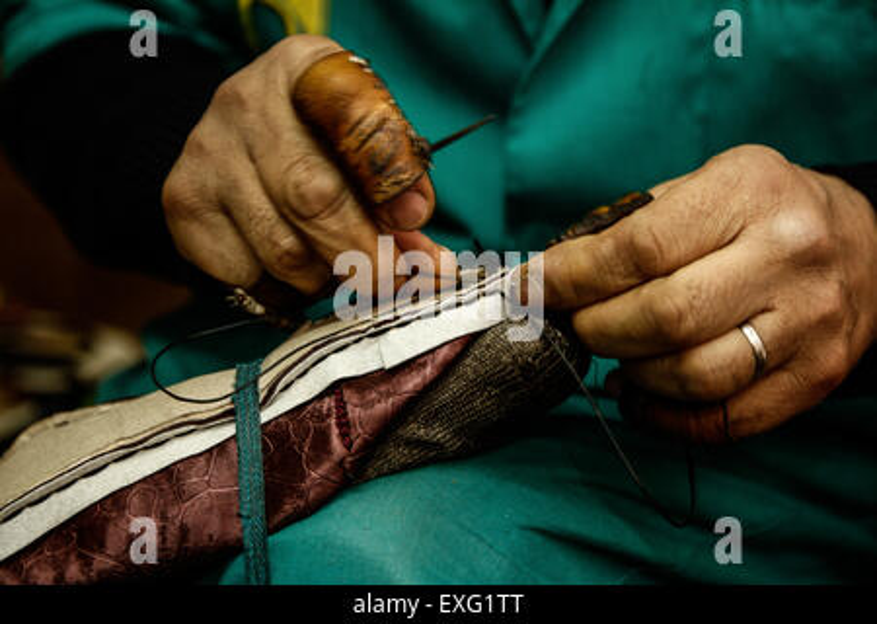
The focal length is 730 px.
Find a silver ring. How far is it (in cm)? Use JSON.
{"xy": [755, 350], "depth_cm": 29.4}
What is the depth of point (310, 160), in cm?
32.2
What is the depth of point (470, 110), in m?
0.443
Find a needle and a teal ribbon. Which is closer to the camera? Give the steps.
Needle: pixel (460, 133), depth ~ 32.6 cm
Teal ribbon: pixel (252, 474), depth ~ 29.6 cm
Depths: 29.6 < 32.6
Answer: teal ribbon
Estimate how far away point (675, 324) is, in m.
0.282
